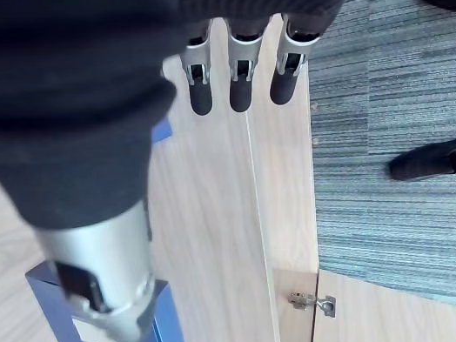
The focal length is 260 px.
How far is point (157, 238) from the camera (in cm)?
28.3
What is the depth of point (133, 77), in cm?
5.2
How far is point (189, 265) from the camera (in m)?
0.28
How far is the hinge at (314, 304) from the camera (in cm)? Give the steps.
Physical size ≈ 9.7 cm
Edges: (290, 302), (335, 307)
Size in the image = √((335 - 290)² + (307 - 302)²) = 45 px
Distance from the camera = focal length · physical size / size in the image = 260 · 9.7 / 45 = 56.0 cm
